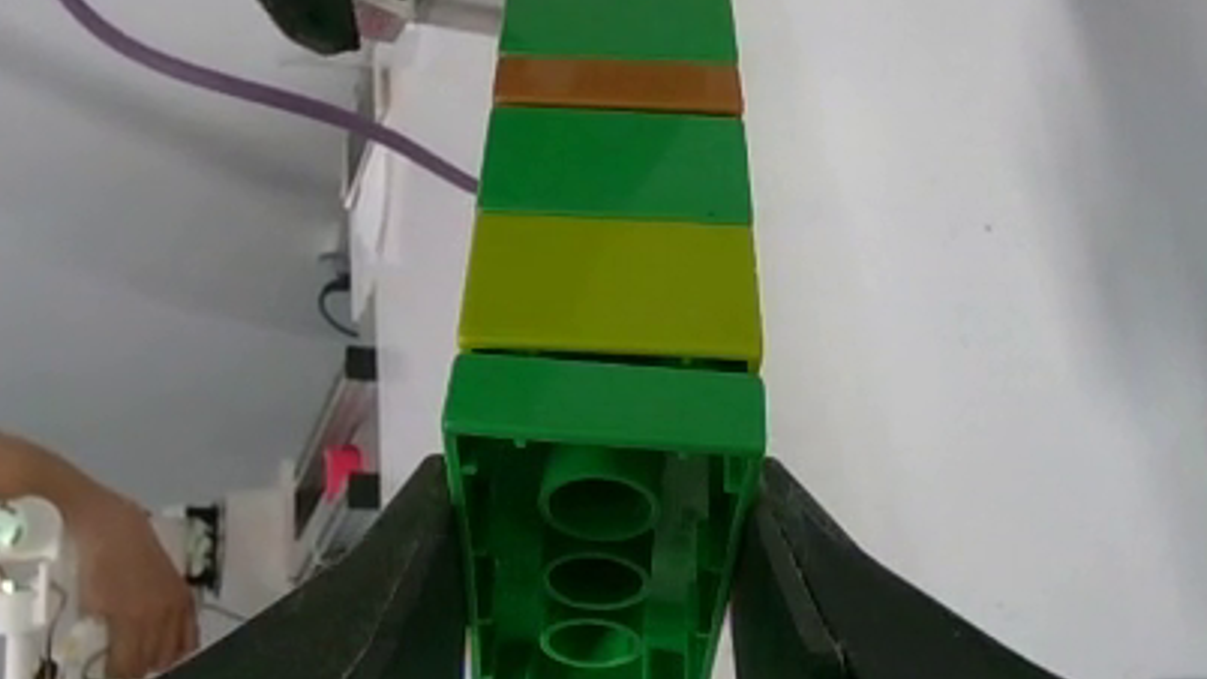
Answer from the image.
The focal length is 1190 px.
**Compare the depth of the yellow-green brick near (559, 286) and the long green brick near (553, 16). Which is farther?**
the long green brick

**Length of the yellow-green brick near (559, 286), in cm? Round it.**
3 cm

**What's the spatial distance between the long green brick near (553, 16) and the yellow-green brick near (559, 286), in cm? Round it.**
5 cm

